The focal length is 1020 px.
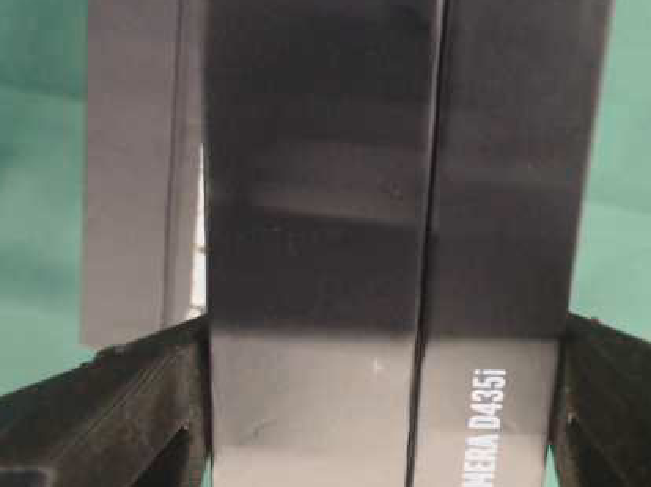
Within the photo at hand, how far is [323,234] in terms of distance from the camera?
0.435 feet

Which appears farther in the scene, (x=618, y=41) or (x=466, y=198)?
(x=618, y=41)

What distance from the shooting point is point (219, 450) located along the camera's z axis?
0.15m

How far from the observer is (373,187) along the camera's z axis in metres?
0.13

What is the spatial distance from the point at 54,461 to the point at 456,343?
0.208 ft

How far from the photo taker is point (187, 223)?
368 mm

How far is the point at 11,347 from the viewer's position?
492 mm

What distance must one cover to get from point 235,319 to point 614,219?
334 mm

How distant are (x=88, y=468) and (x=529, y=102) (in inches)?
2.64

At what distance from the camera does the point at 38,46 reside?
1.479 feet

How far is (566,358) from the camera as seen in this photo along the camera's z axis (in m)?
0.13

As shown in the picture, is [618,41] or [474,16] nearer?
[474,16]

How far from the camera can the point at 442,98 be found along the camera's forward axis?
0.409ft

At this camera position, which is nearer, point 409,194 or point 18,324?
point 409,194

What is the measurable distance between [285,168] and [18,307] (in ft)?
1.26

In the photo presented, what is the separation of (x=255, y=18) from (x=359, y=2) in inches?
0.47

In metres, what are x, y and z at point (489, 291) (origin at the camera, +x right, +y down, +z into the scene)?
(0.022, 0.006, 0.136)

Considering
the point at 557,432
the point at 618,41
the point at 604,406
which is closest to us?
the point at 604,406

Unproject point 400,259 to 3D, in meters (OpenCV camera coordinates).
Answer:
(0.010, 0.002, 0.135)

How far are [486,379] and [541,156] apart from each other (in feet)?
0.11

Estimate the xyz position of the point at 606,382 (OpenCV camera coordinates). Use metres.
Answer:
(0.033, 0.016, 0.118)

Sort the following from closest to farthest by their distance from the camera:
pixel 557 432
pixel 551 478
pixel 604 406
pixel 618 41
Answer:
pixel 604 406, pixel 557 432, pixel 618 41, pixel 551 478

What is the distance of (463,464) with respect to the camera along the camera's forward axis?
14.8 cm
